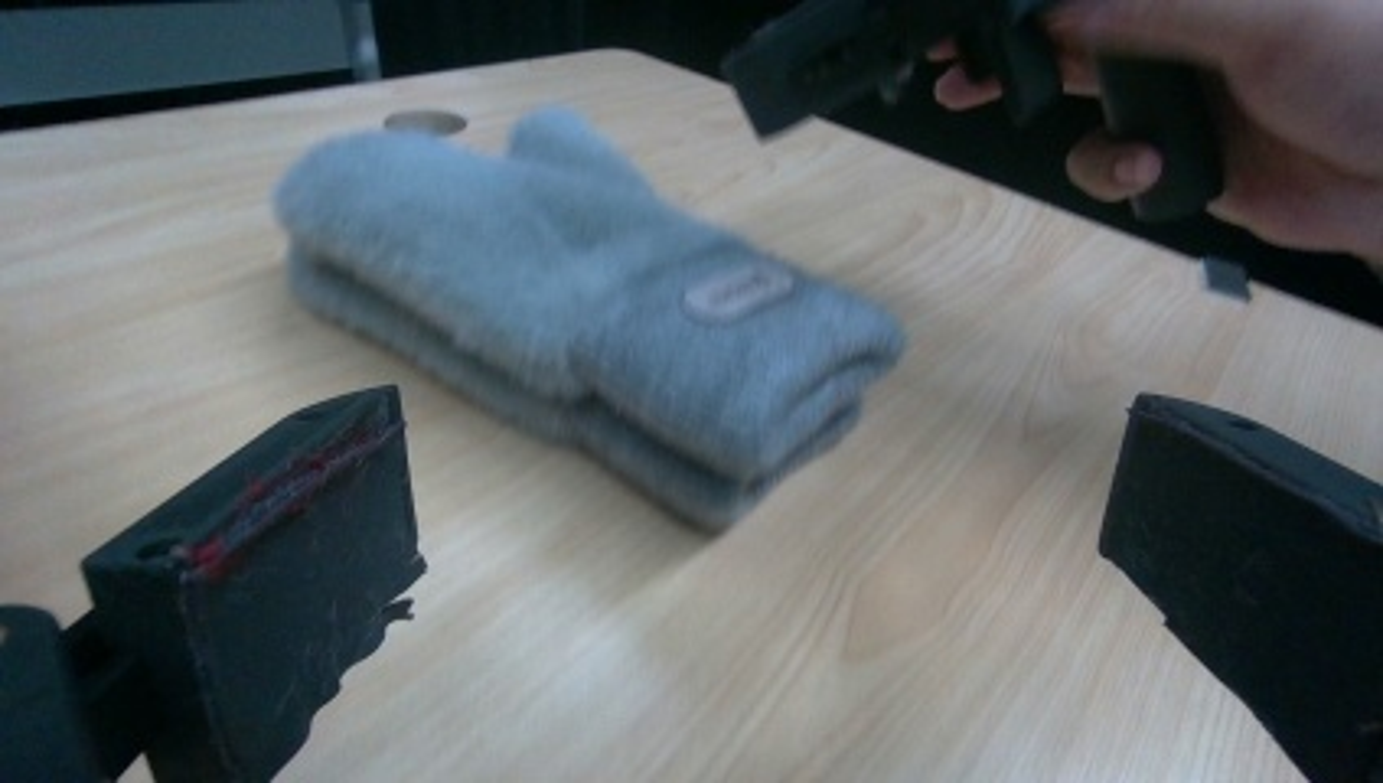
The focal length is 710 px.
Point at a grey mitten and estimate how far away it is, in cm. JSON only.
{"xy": [647, 340], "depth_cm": 22.9}
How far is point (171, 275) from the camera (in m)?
0.283
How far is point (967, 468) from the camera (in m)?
0.250
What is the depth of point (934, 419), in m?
0.269
